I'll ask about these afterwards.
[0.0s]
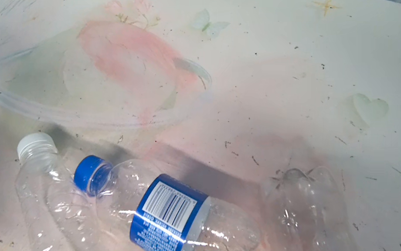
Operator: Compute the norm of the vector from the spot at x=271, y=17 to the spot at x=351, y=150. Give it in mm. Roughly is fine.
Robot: 172mm.
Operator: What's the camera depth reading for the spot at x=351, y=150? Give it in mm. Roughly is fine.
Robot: 291mm.
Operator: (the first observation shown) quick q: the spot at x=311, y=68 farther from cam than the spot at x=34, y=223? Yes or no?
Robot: Yes.
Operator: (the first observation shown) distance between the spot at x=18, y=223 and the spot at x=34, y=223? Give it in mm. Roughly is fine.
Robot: 17mm.
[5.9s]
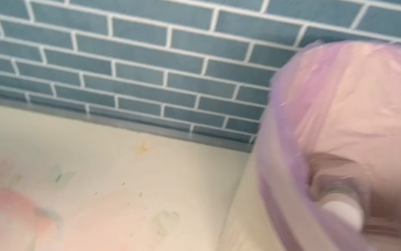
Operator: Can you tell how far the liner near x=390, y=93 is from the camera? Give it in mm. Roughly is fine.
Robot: 352mm.
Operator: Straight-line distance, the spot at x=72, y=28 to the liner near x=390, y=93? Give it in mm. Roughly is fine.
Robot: 446mm.
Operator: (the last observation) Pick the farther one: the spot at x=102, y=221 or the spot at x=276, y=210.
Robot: The spot at x=102, y=221.
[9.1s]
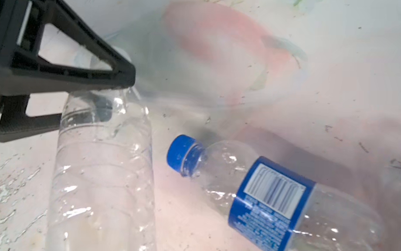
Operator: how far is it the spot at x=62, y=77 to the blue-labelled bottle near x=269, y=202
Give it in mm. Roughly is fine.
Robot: 147mm.
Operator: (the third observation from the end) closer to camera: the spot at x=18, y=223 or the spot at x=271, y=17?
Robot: The spot at x=18, y=223.
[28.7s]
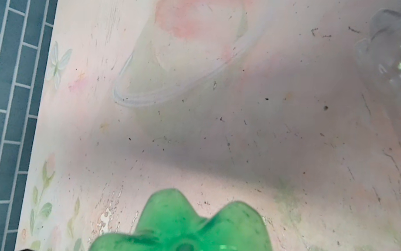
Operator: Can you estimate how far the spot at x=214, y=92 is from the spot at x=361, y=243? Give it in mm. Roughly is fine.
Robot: 177mm.
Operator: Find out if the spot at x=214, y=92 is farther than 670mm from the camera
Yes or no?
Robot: No.
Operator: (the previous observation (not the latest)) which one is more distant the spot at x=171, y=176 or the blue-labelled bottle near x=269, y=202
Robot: The spot at x=171, y=176.
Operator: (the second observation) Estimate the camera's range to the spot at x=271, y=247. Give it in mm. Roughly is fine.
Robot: 249mm.
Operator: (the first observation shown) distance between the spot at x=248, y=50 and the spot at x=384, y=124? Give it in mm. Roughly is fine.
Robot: 153mm.
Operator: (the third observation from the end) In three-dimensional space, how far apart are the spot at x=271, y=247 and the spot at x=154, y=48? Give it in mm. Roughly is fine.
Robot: 330mm.
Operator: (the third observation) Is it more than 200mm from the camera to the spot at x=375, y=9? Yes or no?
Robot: Yes.
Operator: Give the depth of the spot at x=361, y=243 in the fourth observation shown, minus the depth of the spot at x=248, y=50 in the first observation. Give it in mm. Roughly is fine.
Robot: -129mm.
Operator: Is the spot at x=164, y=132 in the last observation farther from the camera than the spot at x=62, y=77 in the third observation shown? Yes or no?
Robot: Yes.
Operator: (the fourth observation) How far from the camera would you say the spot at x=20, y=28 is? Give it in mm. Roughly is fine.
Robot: 656mm.
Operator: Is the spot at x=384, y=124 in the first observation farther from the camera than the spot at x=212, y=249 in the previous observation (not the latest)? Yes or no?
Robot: Yes.
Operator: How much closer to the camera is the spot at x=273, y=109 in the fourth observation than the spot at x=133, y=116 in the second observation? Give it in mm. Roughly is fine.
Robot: 331mm.
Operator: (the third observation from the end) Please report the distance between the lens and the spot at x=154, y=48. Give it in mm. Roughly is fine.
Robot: 469mm.
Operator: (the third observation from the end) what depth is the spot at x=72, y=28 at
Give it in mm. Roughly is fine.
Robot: 452mm.
